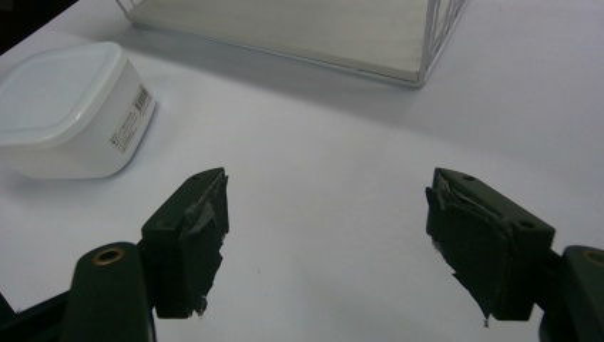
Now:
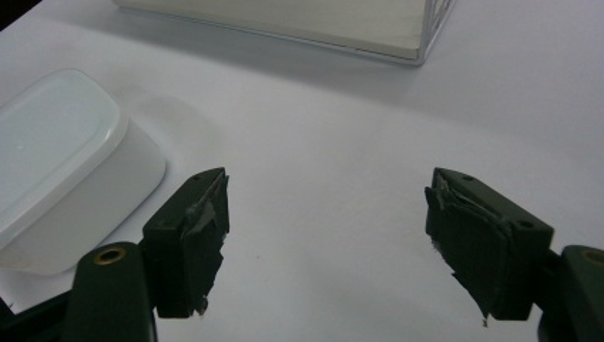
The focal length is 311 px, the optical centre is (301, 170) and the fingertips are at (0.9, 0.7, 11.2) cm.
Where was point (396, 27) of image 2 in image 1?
[397, 50]
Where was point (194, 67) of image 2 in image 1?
[202, 83]
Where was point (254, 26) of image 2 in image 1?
[261, 45]
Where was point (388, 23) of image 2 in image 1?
[389, 46]
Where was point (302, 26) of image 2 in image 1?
[308, 46]
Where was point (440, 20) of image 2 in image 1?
[440, 44]
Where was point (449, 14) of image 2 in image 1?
[449, 39]
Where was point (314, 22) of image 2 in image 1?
[319, 42]
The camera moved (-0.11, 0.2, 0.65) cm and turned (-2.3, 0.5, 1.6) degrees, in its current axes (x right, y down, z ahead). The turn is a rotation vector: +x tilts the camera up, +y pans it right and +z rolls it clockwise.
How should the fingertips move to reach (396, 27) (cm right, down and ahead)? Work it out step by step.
Match in image 1: (397, 50)
Lens distortion: small
With the camera's turn undone = (397, 50) rotated by (2.3, -0.5, -1.6) degrees = (392, 33)
Shift in y = 33 - 27 = 6 px, too small to triangulate
Depth by eye ≈ 24.9 cm
Right of the camera = (x - centre x) × depth / focal length = (396 - 301) × 24.9 / 311 = 7.6 cm
Down from the camera = (y - centre y) × depth / focal length = (27 - 170) × 24.9 / 311 = -11.4 cm
Offset = (right, down, depth) - fingertips = (7.6, -11.4, 24.9) - (0.9, 0.7, 11.2) = (6.7, -12.1, 13.7) cm
Is that point where the fingertips would close? no
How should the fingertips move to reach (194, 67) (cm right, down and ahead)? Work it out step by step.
Match in image 1: (202, 83)
Lens distortion: small
With the camera's turn undone = (202, 83) rotated by (2.3, -0.5, -1.6) degrees = (195, 72)
Shift in y = 72 - 67 = 5 px, too small to triangulate
Depth by eye ≈ 30.6 cm
Right of the camera = (x - centre x) × depth / focal length = (194 - 301) × 30.6 / 311 = -10.5 cm
Down from the camera = (y - centre y) × depth / focal length = (67 - 170) × 30.6 / 311 = -10.1 cm
Offset = (right, down, depth) - fingertips = (-10.5, -10.1, 30.6) - (0.9, 0.7, 11.2) = (-11.4, -10.8, 19.4) cm
Is that point where the fingertips would close? no
